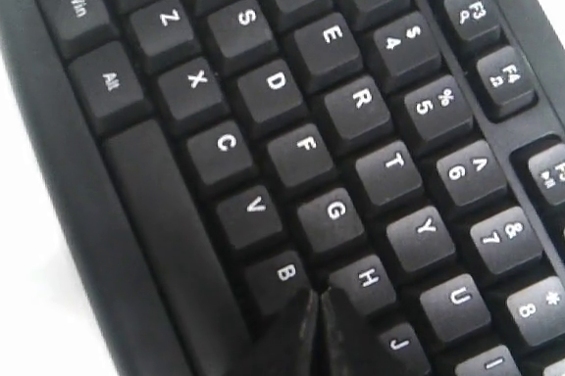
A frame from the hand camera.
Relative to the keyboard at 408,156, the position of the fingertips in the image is lower.
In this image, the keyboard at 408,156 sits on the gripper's right.
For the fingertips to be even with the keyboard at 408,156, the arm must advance 2.3cm.
